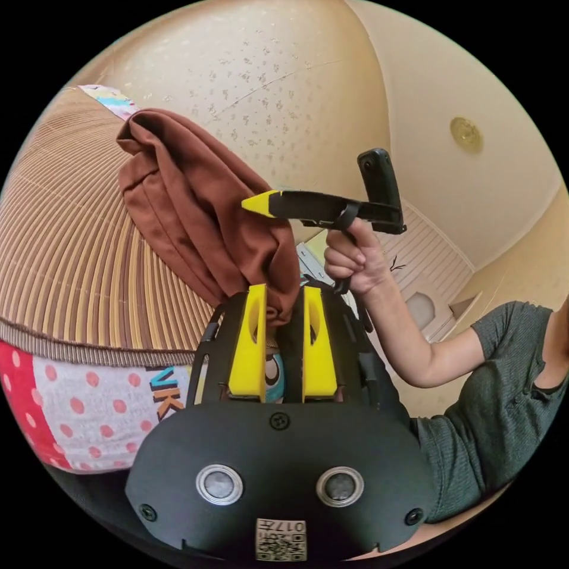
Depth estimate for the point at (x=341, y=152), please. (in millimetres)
1873 mm
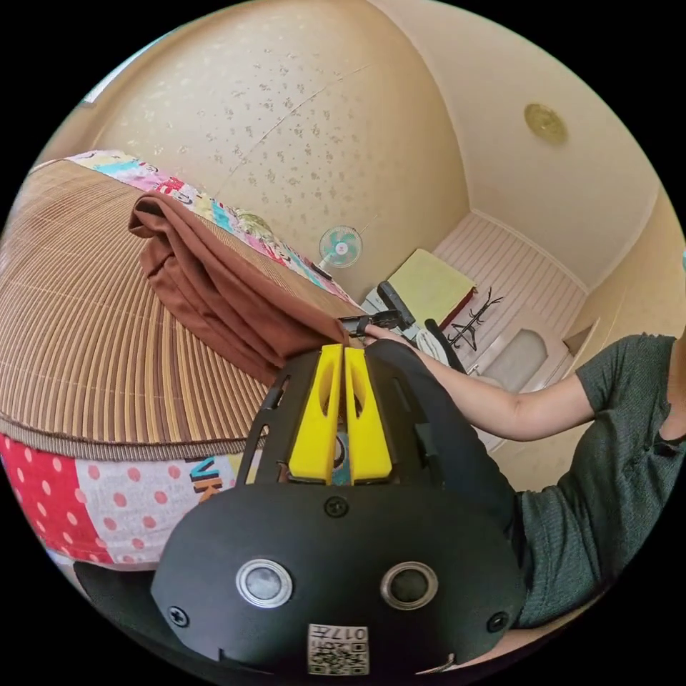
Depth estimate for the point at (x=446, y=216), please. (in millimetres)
2571 mm
